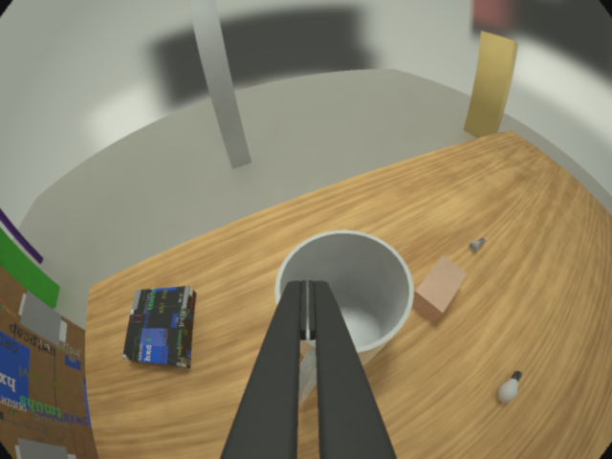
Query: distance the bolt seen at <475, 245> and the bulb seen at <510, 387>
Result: Approx. 184 mm.
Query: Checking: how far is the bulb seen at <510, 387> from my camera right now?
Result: Approx. 123 mm.
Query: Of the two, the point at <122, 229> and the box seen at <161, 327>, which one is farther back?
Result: The point at <122, 229>.
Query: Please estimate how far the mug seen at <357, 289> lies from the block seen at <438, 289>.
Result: Approx. 85 mm.
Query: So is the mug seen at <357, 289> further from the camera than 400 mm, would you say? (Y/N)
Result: N.
